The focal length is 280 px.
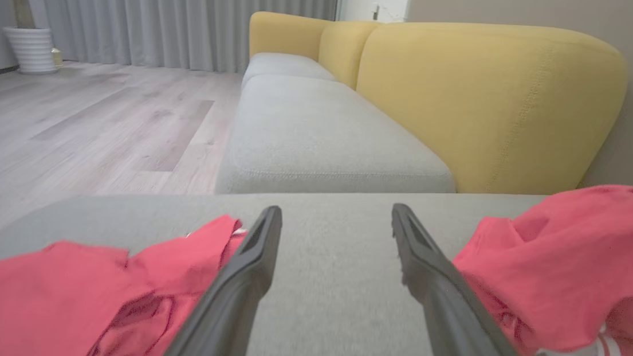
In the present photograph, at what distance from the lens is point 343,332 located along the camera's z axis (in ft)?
0.73

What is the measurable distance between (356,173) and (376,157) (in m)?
0.07

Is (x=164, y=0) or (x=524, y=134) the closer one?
(x=524, y=134)

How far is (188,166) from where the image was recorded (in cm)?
126.3

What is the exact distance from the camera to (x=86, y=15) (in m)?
3.01

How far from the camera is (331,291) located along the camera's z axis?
259 mm

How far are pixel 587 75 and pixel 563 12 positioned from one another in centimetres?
39.1

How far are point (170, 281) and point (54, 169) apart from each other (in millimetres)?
1294

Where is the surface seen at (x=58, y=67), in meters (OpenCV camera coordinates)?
(-2.447, -1.052, 2.731)

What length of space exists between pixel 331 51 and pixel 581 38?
5.805 feet

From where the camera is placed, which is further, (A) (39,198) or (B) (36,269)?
(A) (39,198)

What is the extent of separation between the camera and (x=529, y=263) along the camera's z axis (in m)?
0.20

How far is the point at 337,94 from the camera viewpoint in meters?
1.16

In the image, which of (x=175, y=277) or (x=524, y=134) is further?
(x=524, y=134)

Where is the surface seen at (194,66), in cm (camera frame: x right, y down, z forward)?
(-142.4, -130.2, 339.7)

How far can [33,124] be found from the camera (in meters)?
1.52

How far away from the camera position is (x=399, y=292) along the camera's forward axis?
0.859 ft
